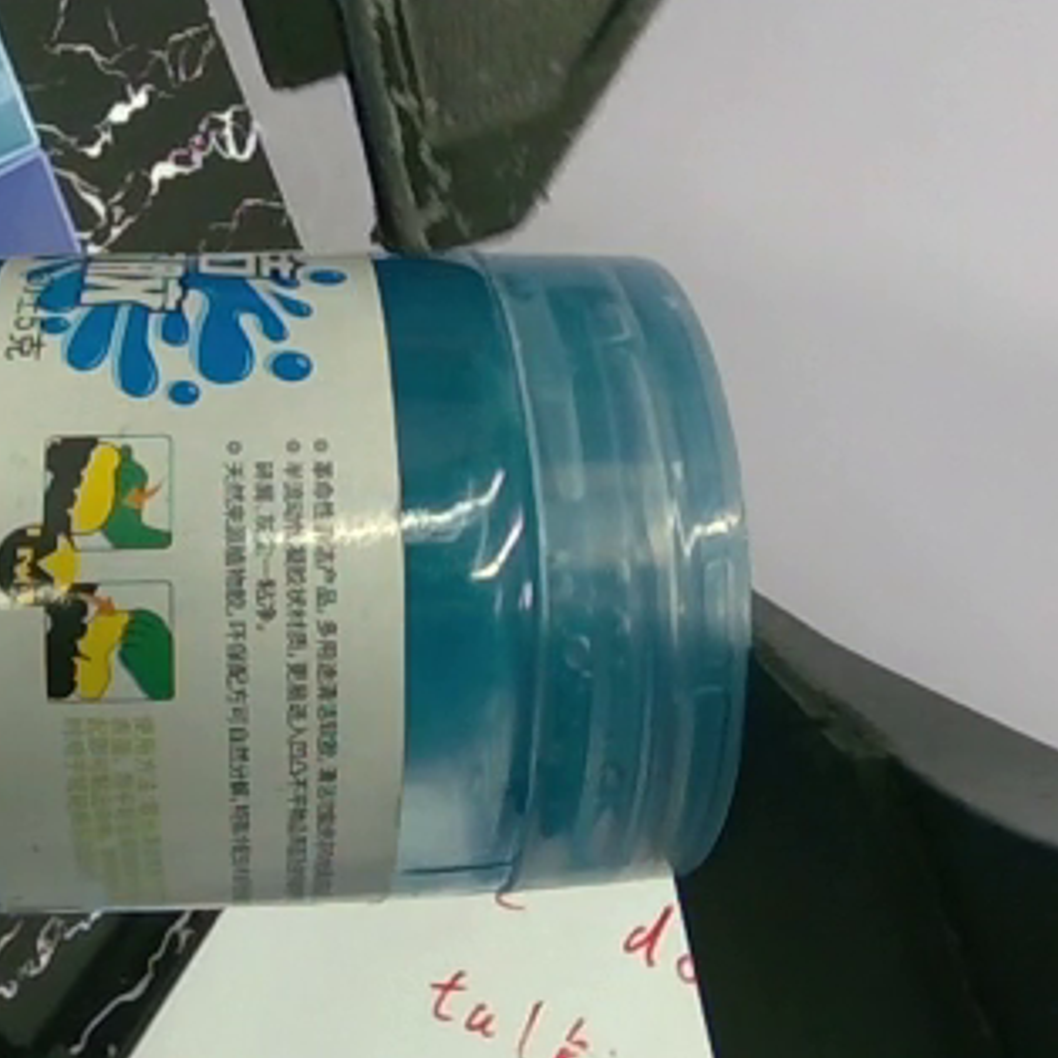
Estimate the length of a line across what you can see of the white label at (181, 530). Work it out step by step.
Actual size ≈ 5.6 cm
Endpoints: (181, 261), (181, 904)
Apparent size = 904 - 261 = 643 px
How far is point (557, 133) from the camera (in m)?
0.119
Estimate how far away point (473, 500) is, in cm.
10.6
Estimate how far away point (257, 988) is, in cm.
52.1
